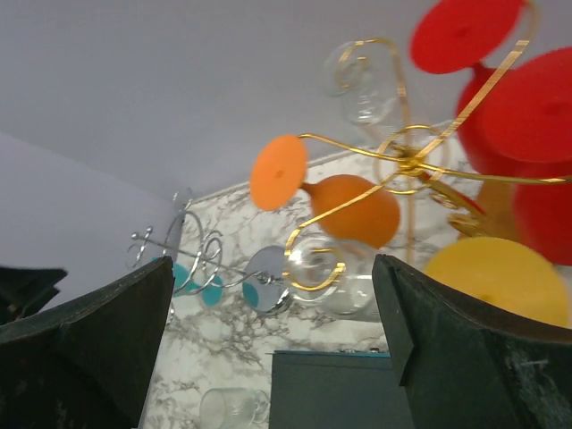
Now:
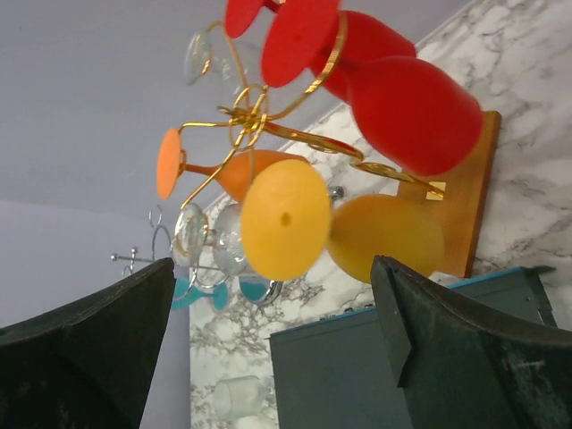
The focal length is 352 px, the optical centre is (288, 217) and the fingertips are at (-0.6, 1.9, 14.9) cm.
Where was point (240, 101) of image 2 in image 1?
[397, 136]
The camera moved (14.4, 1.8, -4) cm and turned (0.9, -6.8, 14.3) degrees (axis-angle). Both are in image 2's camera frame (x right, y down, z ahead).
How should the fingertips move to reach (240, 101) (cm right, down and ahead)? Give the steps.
In image 1: (397, 136)
Lens distortion: small
Corrected for the turn = (397, 136) rotated by (-0.9, 6.8, -14.3) degrees = (420, 108)
Parallax in x = 420 − 240 = 180 px
Pixels from centre = 420 − 288 = 132 px
Depth = (focal length × move right − pixels from centre × move ahead) ÷ parallax = (352 × 14.4 − 132 × (-4)) ÷ 180 = (5068.8 − (-528)) ÷ 180 = 5596.8 ÷ 180 = 31.1 cm
Right of the camera = (x − centre x) × depth ÷ focal length = (240 − 288) × 31.1 ÷ 352 = -4.2 cm
Down from the camera = (y − centre y) × depth ÷ focal length = (101 − 217) × 31.1 ÷ 352 = -10.2 cm
From the fingertips = (right, down, depth) − fingertips = (-4.2, -10.2, 31.1) − (-0.6, 1.9, 14.9) = (-3.6, -12.1, 16.2) cm
If I closed now, would that point be between the fingertips? no
